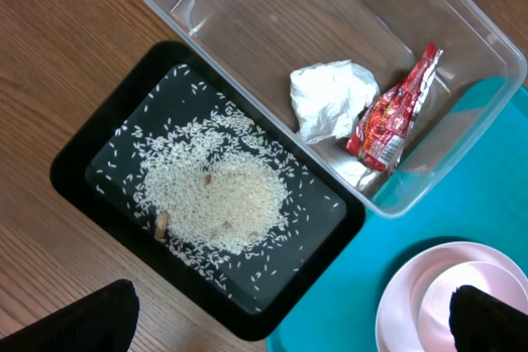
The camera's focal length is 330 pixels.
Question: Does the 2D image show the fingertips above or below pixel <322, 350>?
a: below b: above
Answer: b

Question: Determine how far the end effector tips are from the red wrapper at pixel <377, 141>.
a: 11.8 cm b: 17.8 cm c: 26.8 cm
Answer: c

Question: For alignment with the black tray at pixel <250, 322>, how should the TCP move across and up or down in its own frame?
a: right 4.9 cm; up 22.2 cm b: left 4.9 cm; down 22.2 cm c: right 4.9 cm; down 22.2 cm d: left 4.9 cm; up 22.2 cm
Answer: b

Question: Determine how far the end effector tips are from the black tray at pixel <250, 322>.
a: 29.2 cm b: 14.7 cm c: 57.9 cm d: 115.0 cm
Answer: a

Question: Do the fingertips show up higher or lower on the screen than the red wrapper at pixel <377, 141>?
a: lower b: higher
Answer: a

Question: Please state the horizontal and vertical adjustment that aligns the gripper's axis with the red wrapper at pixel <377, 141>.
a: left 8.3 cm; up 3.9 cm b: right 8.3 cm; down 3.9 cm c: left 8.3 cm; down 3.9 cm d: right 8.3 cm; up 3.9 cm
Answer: b

